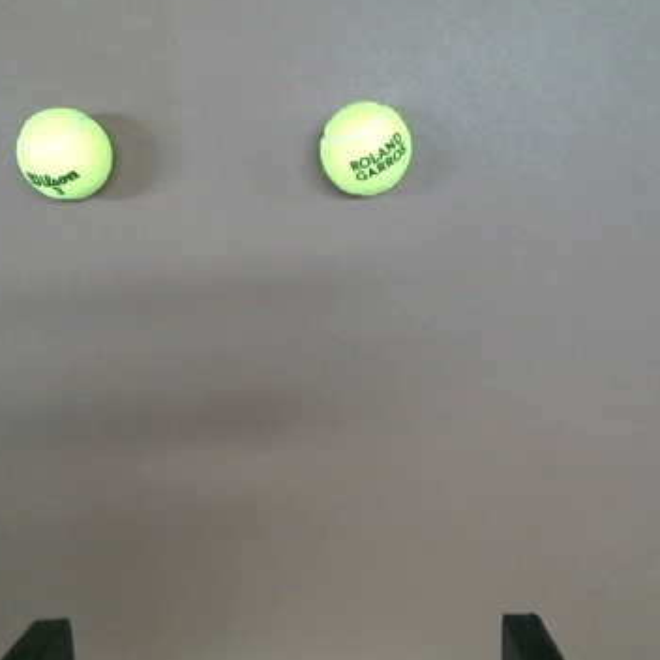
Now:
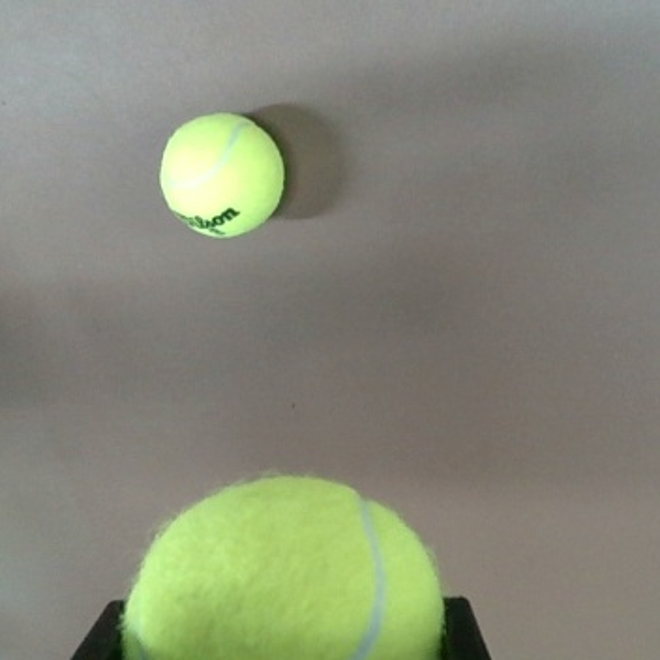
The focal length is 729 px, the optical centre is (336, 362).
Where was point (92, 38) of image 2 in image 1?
out of view
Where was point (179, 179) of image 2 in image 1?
[34, 146]
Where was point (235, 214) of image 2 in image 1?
[76, 177]
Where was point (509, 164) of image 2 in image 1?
[271, 168]
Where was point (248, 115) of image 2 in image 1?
[91, 116]
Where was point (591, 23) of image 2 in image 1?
[322, 83]
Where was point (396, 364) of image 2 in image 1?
[186, 315]
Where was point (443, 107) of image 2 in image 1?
[229, 126]
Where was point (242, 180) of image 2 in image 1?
[83, 153]
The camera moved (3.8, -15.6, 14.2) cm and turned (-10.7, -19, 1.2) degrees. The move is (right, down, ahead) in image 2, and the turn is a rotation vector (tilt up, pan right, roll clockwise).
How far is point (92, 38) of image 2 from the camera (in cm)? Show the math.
Same point in image 1: out of view, so can't triangulate
Depth ~ 43.5 cm
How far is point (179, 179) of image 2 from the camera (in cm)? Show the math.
Same point in image 1: (34, 146)
Lens distortion: small
With the camera's turn undone = (34, 146) rotated by (10.7, 19, -1.2) degrees = (275, 15)
Parallax in y = 15 - 179 = -164 px
Pixels from centre = 15 - 362 = -347 px
Depth = (focal length * move down - pixels from centre * move ahead) / parallax = (729 * (-15.6) - (-347) * 14.2) / (-164) = (-11372.4 - (-4927.4)) / (-164) = -6445 / (-164) = 39.3 cm
